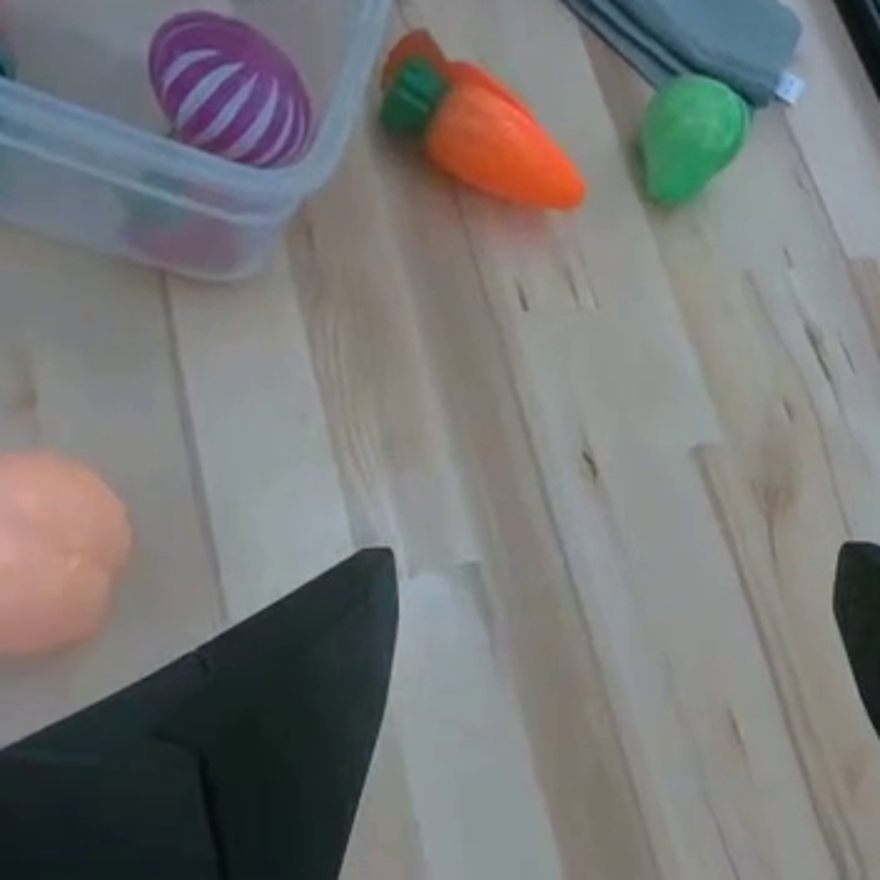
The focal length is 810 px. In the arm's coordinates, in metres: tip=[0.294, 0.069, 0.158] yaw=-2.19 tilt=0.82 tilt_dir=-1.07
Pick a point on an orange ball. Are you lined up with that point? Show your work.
Orange ball: pixel (11, 554)
Spot straight below the gripper: (339, 671)
Gap right in the picture ~ -0.090 m
Gap up in the picture ~ 0.021 m
Picture right, in the arm's axes = (cos(yaw), sin(yaw)) = (cos(-2.19), sin(-2.19)) = (-0.580, -0.814)
Picture up, in the arm's axes = (-sin(yaw), cos(yaw)) = (0.814, -0.580)
Move = gap right * picture right + gap up * picture up = -0.090 * (-0.580, -0.814) + 0.021 * (0.814, -0.580) = (0.069, 0.061) m
Target = tip + move = (0.294, 0.069) + (0.069, 0.061) = (0.363, 0.130) m
Length of the move = sqrt(0.069**2 + 0.061**2) = 0.092 m
Lined up (within 0.02 m)? 0.092 >= 0.02, so no
